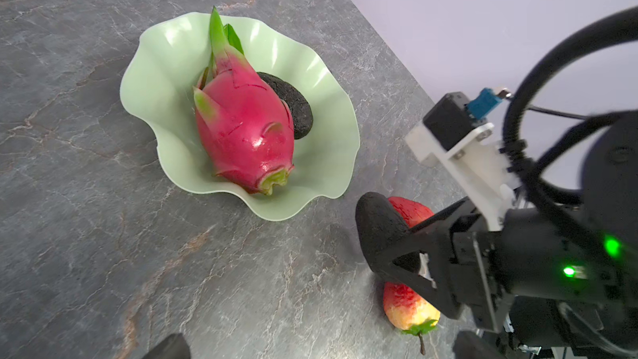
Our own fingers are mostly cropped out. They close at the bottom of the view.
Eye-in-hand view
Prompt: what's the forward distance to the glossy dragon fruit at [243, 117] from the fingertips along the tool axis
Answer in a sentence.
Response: Counting only the direction the gripper points, the glossy dragon fruit at [243, 117] is ahead of the jaw tips by 159 millimeters.

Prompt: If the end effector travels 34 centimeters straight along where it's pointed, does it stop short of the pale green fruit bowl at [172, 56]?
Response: Nope.

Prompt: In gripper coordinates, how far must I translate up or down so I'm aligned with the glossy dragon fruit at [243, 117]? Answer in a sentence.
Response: The up/down move of the end effector in its own frame that lines it up with the glossy dragon fruit at [243, 117] is 45 millimeters up.

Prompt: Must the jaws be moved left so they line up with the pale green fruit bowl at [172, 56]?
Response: Yep.

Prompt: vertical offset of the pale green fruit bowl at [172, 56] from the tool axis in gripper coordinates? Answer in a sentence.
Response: In the gripper frame, the vertical correction needed to align with the pale green fruit bowl at [172, 56] is 86 millimeters up.

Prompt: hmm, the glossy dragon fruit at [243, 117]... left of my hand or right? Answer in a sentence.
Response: With the gripper as reference, the glossy dragon fruit at [243, 117] sits to the left.

